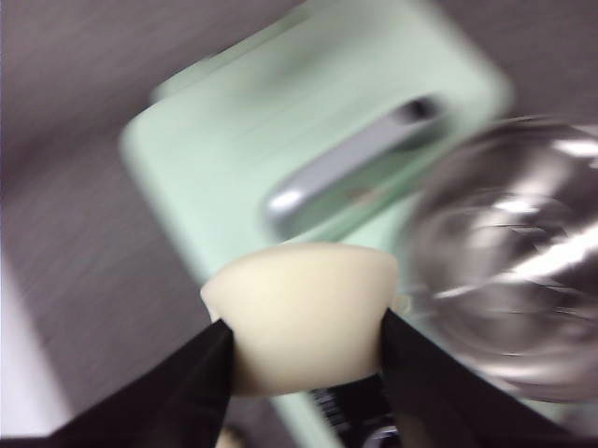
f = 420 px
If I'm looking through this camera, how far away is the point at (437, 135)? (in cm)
Maybe 29.2 centimetres.
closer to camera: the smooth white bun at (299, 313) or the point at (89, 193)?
Pretty sure it's the smooth white bun at (299, 313).
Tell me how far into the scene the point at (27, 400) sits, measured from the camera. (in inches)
Looks like 13.2 inches.
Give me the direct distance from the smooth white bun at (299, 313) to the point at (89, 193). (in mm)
About 361 millimetres apart.
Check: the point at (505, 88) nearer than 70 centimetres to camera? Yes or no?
Yes.
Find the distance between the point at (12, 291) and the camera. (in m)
0.366 metres or so.
